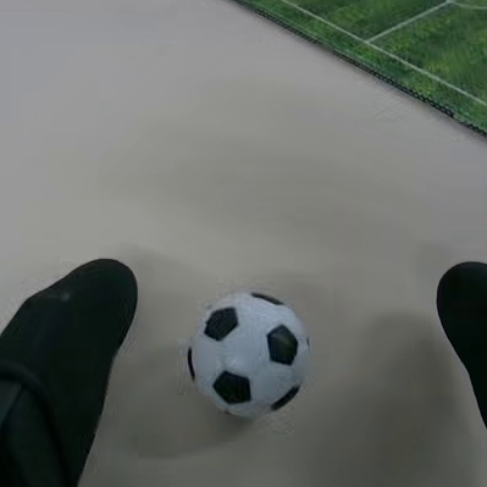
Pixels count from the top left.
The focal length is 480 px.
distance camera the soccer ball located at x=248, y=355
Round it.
It's 8 cm away.
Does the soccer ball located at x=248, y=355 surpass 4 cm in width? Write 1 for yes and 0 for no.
0
